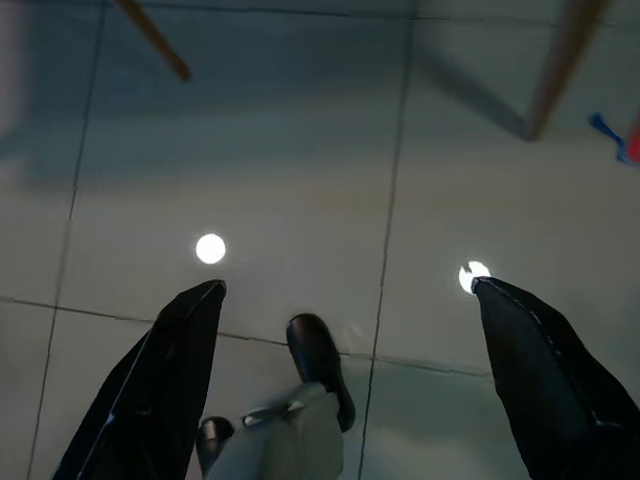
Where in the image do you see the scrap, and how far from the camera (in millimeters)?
[634, 134], 649 millimeters

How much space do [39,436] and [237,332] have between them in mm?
404

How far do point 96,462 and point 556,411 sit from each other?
0.251ft

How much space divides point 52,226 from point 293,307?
0.483 meters

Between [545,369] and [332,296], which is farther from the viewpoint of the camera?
[332,296]

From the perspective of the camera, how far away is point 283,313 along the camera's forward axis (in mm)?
693

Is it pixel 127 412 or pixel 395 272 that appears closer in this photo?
pixel 127 412

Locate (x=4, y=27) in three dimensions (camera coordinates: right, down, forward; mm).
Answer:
(-647, -436, 845)

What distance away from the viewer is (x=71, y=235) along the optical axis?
2.520ft

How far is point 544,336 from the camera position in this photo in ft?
0.264

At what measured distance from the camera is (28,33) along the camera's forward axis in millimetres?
839

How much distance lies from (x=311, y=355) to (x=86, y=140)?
596 mm

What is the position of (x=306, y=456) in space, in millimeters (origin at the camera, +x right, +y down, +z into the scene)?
(-11, 182, 356)

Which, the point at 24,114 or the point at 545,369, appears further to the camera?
the point at 24,114

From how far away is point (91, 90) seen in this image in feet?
2.673

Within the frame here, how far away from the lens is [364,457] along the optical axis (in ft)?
2.160

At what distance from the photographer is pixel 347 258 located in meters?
0.688

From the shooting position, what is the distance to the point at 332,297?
685 millimetres
